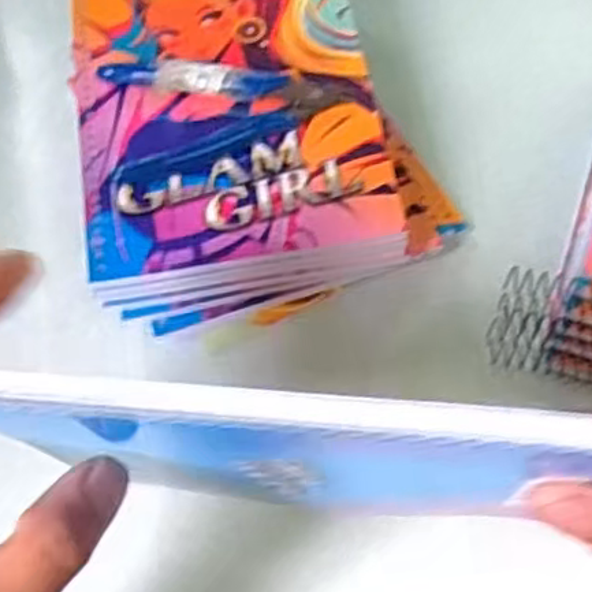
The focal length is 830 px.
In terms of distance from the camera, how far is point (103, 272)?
371mm

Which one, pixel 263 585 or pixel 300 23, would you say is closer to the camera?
pixel 263 585

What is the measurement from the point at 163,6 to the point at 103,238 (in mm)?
145

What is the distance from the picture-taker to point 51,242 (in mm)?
428

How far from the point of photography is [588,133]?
1.465ft

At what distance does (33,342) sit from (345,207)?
0.542ft

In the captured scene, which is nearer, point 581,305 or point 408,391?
point 581,305

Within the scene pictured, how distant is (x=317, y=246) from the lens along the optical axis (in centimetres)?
37.6

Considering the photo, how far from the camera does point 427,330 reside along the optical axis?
1.322ft

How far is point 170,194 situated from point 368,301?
109 millimetres

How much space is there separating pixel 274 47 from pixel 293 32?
1.3cm

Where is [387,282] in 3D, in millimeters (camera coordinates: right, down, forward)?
(45, -7, 408)

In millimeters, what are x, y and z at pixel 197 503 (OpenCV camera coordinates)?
(-44, 92, 361)

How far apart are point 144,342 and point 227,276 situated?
0.200 feet

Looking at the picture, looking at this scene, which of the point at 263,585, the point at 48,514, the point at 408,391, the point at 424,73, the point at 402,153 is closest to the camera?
the point at 48,514

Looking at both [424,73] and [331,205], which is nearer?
[331,205]

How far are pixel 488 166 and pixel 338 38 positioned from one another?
4.09 inches

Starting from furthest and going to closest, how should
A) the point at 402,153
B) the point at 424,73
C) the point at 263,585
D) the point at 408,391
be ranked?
1. the point at 424,73
2. the point at 402,153
3. the point at 408,391
4. the point at 263,585

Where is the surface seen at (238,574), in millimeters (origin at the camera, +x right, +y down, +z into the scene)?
(-25, 120, 352)

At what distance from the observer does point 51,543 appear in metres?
0.204

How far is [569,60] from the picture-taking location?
47.4 cm

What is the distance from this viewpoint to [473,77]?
18.64 inches

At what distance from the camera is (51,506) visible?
0.687 ft
